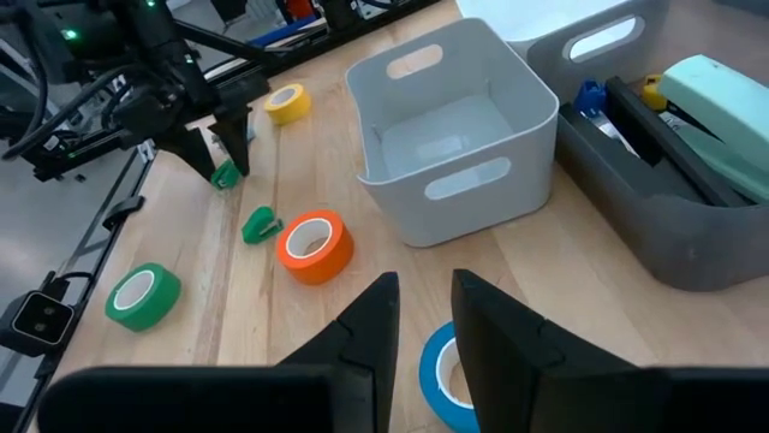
(1) Which way do you tap the blue tape roll at x=454, y=413, right or left in this view, to close the gap between it and the yellow tape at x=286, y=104?
Solution: Left
(2) Would a robot that believes the blue tape roll at x=454, y=413 is further right than the orange-red tape roll at x=316, y=266 in this view be mistaken?
Solution: No
(3) Ranked by vertical place in the image, with rank 1 nearest the top edge, which of the yellow tape or the orange-red tape roll at x=316, y=266 has the lower-numbered rank?
Solution: The yellow tape
(4) For which would a laser rangefinder at the camera measure a longer light flight time: the orange-red tape roll at x=316, y=266 or the blue tape roll at x=454, y=413?
Solution: The orange-red tape roll
(5) Plotting raw top-origin pixel (x, y) centers on a standard y-up chart, which point sits nearer the chart's bottom, the yellow tape or the blue tape roll at x=454, y=413?
Solution: The yellow tape
(6) If a point cloud filter discards everything nearer than a cutoff distance, which of the blue tape roll at x=454, y=413 or the yellow tape could survive while the other is cut?
Solution: The yellow tape
